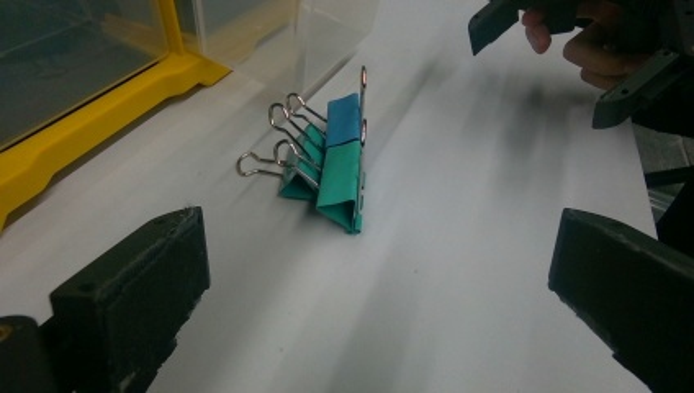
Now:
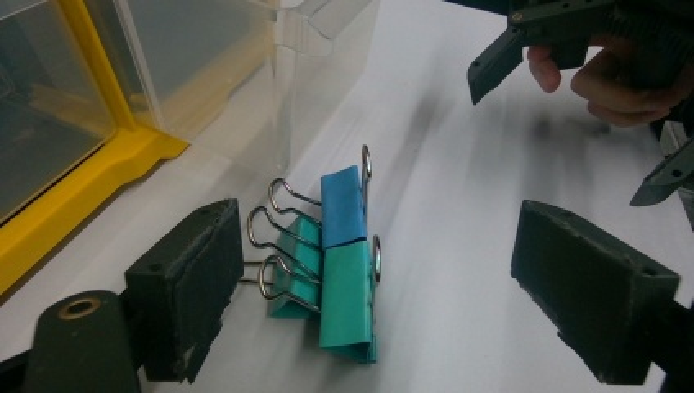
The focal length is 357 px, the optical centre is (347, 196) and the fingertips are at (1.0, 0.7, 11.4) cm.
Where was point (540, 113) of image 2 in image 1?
[535, 87]
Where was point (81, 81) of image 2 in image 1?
[148, 12]
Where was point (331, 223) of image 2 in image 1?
[333, 131]
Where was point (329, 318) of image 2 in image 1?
[325, 189]
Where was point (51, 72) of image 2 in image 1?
[122, 5]
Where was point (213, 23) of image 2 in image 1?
out of view
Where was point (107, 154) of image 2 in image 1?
[160, 69]
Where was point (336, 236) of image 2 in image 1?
[336, 139]
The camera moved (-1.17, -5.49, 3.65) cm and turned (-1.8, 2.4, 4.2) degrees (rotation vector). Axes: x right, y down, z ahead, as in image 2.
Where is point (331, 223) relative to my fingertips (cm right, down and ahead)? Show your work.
Match in image 1: (333, 131)
Lens distortion: small
Without the rotation = (333, 131) rotated by (1.8, -2.4, -4.2) degrees = (313, 121)
Disparity in y = 121 - 223 = -102 px
Pixels from centre = 121 - 196 = -75 px
Depth = (focal length × move down - pixels from centre × move ahead) / disparity = (357 × (-5.49) - (-75) × 3.65) / (-102) = (-1959.93 - (-273.75)) / (-102) = -1686.18 / (-102) = 16.5 cm
Right of the camera = (x - centre x) × depth / focal length = (331 - 347) × 16.5 / 357 = -0.7 cm
Down from the camera = (y - centre y) × depth / focal length = (223 - 196) × 16.5 / 357 = 1.2 cm
Offset = (right, down, depth) - fingertips = (-0.7, 1.2, 16.5) - (1.0, 0.7, 11.4) = (-1.7, 0.5, 5.1) cm
If I closed now, would that point be between the fingertips? no
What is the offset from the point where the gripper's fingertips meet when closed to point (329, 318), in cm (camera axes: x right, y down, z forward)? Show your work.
Match in image 1: (325, 189)
Lens distortion: small
Without the rotation = (325, 189) rotated by (1.8, -2.4, -4.2) degrees = (309, 180)
Disparity in y = 180 - 318 = -138 px
Pixels from centre = 180 - 196 = -16 px
Depth = (focal length × move down - pixels from centre × move ahead) / disparity = (357 × (-5.49) - (-16) × 3.65) / (-138) = (-1959.93 - (-58.4)) / (-138) = -1901.53 / (-138) = 13.8 cm
Right of the camera = (x - centre x) × depth / focal length = (329 - 347) × 13.8 / 357 = -0.7 cm
Down from the camera = (y - centre y) × depth / focal length = (318 - 196) × 13.8 / 357 = 4.7 cm
Offset = (right, down, depth) - fingertips = (-0.7, 4.7, 13.8) - (1.0, 0.7, 11.4) = (-1.7, 4.0, 2.4) cm
If I closed now, would that point be between the fingertips? no
